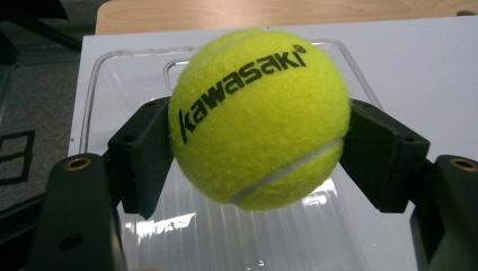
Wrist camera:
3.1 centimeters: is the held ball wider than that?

yes

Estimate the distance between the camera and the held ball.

Roughly 6.0 centimeters.

